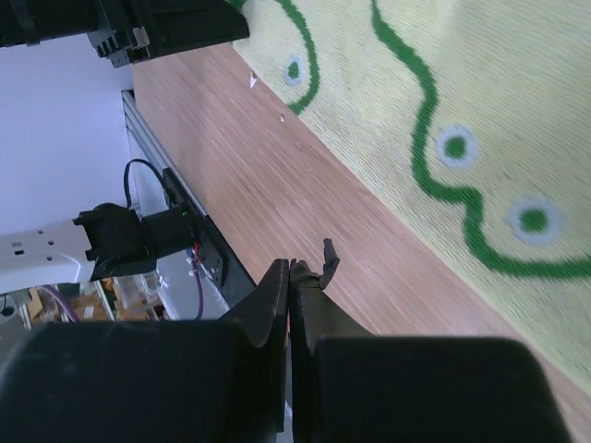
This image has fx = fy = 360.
Operator: What is the distance between the camera and the spot at pixel (108, 223) in inches? Return JSON.
Robot: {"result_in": 17.3}
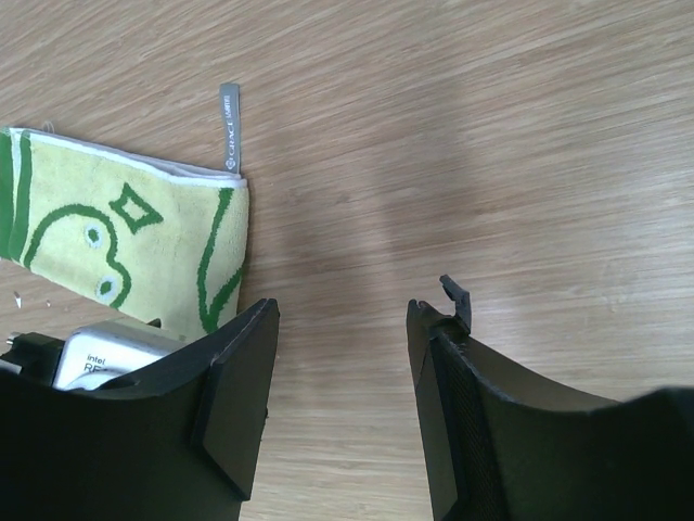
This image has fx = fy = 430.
Operator: What is the distance between the camera and the spot at pixel (658, 499) in inches? Return JSON.
Robot: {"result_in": 1.4}
